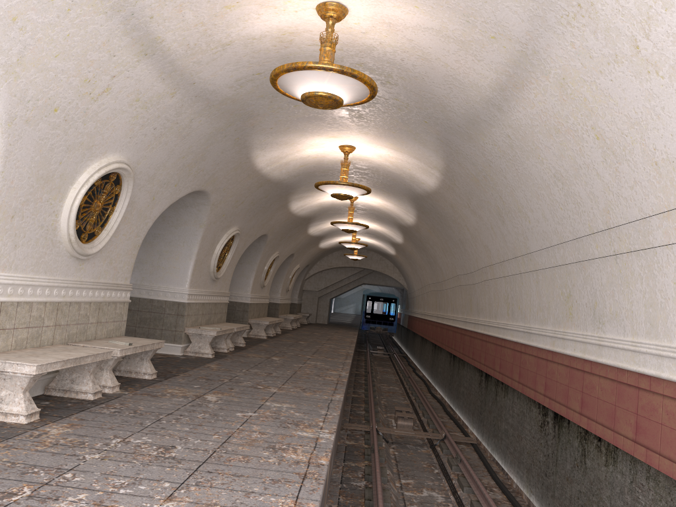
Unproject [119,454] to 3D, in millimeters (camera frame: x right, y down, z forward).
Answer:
(-1618, 1487, 4329)

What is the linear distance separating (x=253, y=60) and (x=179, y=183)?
270 cm

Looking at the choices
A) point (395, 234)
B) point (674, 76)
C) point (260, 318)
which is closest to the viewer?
point (674, 76)

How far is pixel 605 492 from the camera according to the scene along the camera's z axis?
17.8 feet

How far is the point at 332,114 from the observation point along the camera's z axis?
859 centimetres

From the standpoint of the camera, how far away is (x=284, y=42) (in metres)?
6.19

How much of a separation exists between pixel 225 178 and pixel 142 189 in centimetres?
239

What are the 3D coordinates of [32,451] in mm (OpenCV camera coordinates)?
(-2184, 1416, 4178)

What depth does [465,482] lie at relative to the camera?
7.87m

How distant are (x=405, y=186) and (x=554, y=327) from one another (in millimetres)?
5724

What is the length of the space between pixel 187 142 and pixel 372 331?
100 feet

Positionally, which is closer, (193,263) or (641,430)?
(641,430)

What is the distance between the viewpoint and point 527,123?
5.80 metres

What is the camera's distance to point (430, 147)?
28.8ft

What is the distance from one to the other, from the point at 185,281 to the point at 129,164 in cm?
451

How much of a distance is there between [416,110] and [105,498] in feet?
19.1

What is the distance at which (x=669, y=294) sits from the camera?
4353 mm

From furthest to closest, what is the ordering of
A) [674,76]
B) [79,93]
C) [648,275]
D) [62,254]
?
[62,254], [79,93], [648,275], [674,76]

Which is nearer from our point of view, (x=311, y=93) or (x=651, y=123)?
(x=651, y=123)

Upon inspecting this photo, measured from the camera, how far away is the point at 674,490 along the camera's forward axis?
4291 mm

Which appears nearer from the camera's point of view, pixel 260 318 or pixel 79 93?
pixel 79 93

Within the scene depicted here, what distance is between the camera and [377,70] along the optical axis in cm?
676

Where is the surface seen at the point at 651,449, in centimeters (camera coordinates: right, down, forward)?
(240, 150, 449)
